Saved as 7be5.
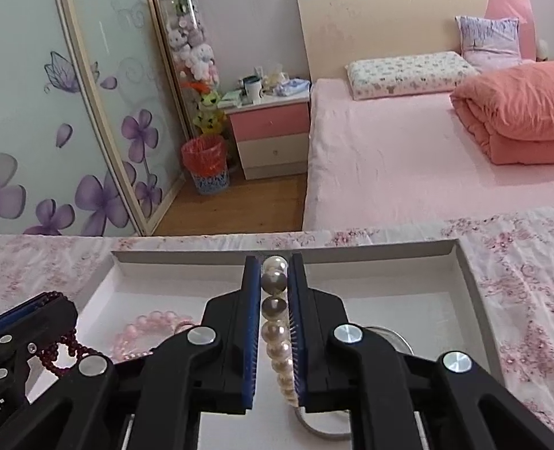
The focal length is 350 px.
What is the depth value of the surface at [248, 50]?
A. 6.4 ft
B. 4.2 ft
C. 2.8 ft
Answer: A.
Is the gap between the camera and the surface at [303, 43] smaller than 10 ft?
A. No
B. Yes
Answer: B.
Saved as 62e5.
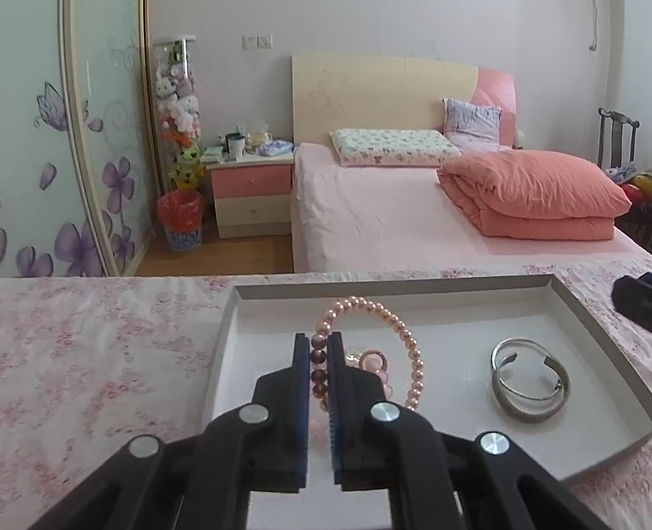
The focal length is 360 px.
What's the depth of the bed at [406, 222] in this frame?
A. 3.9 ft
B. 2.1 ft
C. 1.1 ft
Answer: A.
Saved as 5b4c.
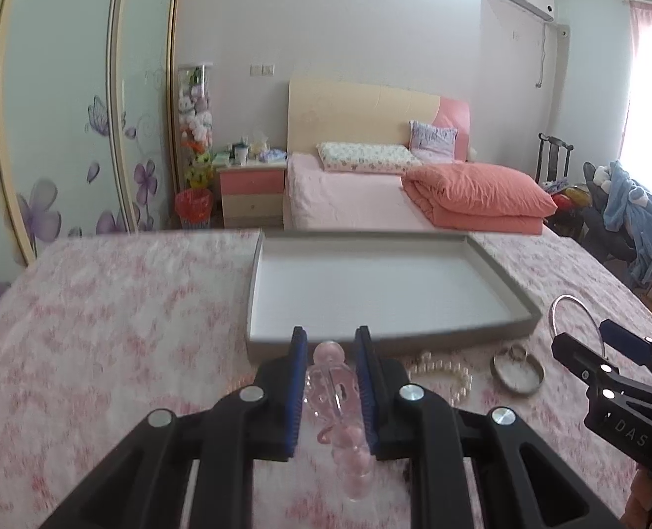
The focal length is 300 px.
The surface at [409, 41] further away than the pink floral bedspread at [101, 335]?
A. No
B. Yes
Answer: B.
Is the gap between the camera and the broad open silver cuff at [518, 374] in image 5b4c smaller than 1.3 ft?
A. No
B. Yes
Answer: B.
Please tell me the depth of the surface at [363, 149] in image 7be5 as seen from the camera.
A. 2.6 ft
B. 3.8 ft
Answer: B.
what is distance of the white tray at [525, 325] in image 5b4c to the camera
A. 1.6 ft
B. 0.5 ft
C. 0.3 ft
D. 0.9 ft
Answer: D.
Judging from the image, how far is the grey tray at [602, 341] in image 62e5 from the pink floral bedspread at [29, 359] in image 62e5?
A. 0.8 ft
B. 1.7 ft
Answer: B.
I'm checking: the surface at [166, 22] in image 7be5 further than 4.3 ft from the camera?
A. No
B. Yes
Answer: B.
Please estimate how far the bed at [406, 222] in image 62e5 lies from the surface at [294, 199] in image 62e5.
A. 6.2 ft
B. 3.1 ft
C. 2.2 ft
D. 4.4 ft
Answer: C.
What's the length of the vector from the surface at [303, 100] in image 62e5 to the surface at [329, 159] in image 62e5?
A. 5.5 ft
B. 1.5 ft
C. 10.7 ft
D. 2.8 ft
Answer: B.
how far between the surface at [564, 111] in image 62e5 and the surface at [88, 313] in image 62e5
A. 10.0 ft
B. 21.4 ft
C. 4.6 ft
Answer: A.
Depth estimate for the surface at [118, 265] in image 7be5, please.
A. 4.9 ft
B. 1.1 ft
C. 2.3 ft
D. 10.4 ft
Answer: B.
